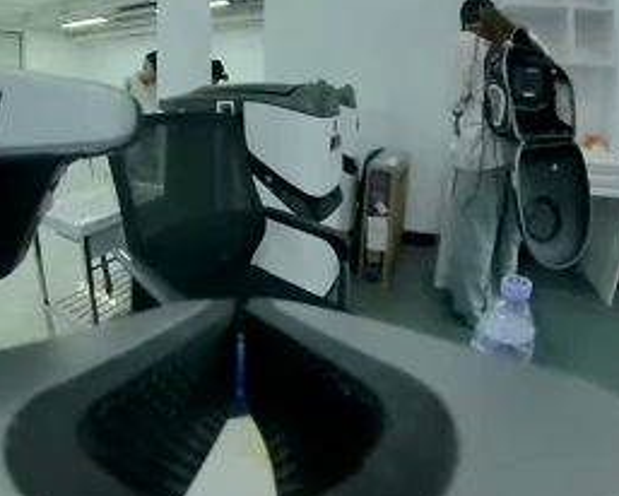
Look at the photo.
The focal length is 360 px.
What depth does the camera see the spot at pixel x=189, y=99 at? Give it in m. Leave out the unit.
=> 1.22
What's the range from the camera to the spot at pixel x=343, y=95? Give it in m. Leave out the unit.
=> 1.86
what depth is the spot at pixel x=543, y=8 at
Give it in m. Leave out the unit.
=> 1.57
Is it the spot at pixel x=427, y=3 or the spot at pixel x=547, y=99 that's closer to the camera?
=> spot at pixel x=547, y=99
